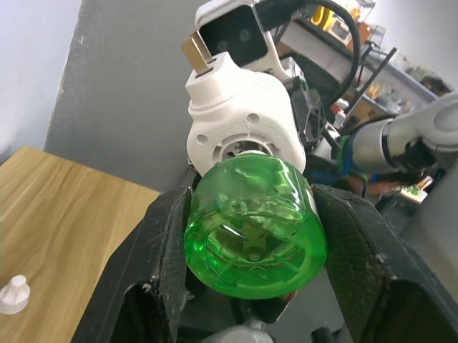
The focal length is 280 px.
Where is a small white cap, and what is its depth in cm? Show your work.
Pixel: (14, 294)
Opposite edges: (15, 276), (15, 313)
Size in pixels = 313 - 276 = 37 px
Real size ≈ 4.0 cm
Distance = focal length · real size / size in pixels = 280 · 4.0 / 37 = 30.3 cm
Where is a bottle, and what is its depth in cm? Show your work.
Pixel: (254, 229)
Opposite edges: (227, 159), (271, 298)
Size in pixels = √((271 - 227)² + (298 - 159)²) = 146 px
Real size ≈ 4.9 cm
Distance = focal length · real size / size in pixels = 280 · 4.9 / 146 = 9.4 cm
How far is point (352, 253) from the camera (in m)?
0.070
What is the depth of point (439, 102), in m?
0.271
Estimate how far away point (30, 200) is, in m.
0.417
